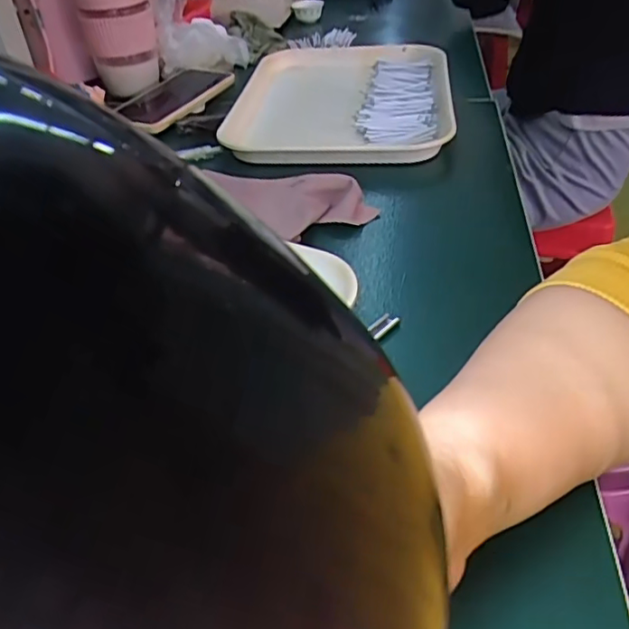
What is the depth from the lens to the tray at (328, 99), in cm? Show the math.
Opposite edges: (216, 130), (455, 130)
True size across the line of sight ≈ 26.1 cm
Size in the image = 455 − 216 = 239 px
Focal length ≈ 590 px
Distance = focal length × true size / size in the image = 590 × 26.1 / 239 = 64.4 cm
